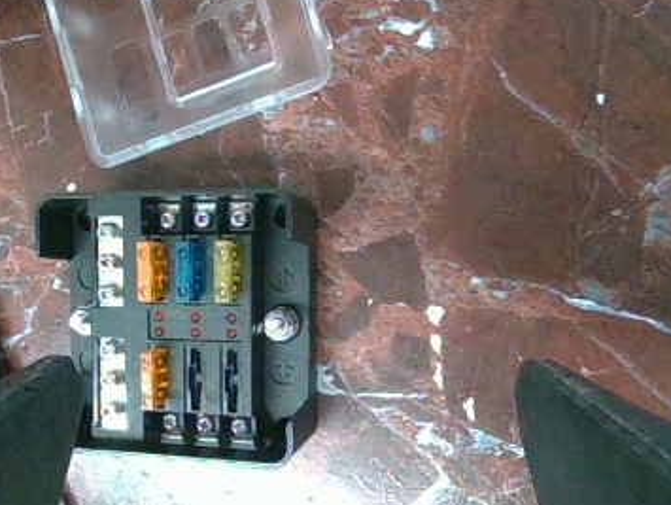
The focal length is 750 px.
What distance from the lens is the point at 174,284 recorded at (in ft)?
0.770

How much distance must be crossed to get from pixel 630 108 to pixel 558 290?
59 mm

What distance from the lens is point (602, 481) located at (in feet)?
0.344

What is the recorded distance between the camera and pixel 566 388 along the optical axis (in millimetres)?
122

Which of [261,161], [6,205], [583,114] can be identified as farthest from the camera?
[6,205]

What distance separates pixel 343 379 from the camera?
0.249 m

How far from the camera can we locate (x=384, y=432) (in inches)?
9.68

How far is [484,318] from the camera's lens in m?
0.239

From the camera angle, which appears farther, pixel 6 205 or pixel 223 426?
pixel 6 205

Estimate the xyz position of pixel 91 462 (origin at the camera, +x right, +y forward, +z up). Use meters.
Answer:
(-0.091, 0.269, -0.078)

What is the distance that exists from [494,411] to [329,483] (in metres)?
0.061

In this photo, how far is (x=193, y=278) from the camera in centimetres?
22.9

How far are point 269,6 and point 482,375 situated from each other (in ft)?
0.442

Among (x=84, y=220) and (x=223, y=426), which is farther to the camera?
(x=84, y=220)

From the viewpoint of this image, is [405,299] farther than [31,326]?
No

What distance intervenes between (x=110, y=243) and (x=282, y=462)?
9.1 centimetres

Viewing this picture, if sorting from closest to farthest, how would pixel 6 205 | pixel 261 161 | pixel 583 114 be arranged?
1. pixel 583 114
2. pixel 261 161
3. pixel 6 205

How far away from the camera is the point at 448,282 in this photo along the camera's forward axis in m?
0.242

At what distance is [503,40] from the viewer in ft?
0.782

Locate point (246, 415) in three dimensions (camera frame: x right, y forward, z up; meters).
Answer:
(-0.028, 0.230, -0.051)

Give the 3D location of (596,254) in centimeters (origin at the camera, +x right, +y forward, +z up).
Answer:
(8.0, 23.2, -0.1)

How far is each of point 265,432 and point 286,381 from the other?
18 millimetres

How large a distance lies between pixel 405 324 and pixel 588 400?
5.14 inches
